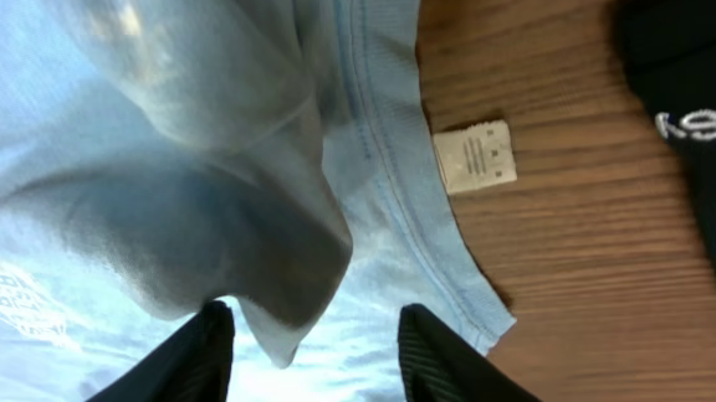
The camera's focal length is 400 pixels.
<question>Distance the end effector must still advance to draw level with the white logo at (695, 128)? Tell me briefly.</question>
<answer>Roughly 29 millimeters ahead of the tips.</answer>
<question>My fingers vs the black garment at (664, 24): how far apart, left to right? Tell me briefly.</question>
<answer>That's 84 millimeters to the right.</answer>
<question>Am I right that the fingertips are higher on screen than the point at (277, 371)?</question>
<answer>Yes.</answer>
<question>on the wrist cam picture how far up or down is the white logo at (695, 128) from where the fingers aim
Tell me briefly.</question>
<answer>A correction of 40 millimeters up.</answer>
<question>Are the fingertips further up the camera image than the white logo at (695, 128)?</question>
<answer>No.</answer>
